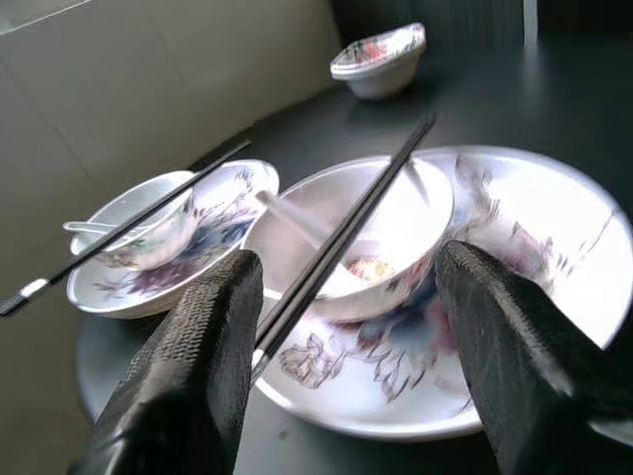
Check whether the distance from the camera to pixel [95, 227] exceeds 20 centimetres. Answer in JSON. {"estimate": true}
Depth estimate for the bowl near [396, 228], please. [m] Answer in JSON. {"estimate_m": 0.267}
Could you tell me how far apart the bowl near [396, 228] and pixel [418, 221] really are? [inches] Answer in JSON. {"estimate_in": 0.7}
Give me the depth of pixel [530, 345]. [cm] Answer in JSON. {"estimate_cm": 6.3}
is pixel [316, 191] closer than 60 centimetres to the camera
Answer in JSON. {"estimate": true}
